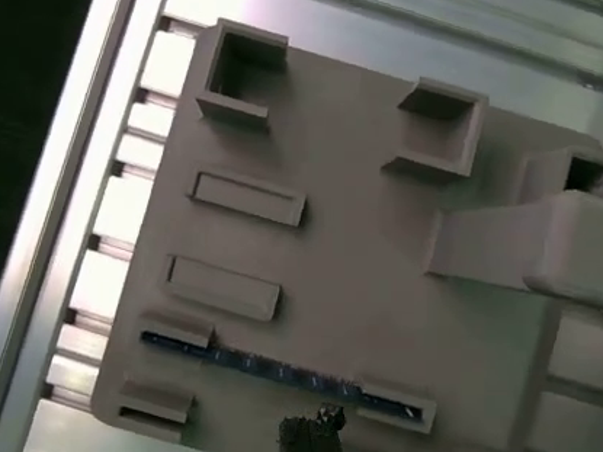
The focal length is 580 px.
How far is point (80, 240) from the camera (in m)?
0.294
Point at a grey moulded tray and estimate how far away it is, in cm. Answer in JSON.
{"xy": [366, 239], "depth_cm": 29.1}
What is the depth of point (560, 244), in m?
0.155
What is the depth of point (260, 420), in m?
0.287
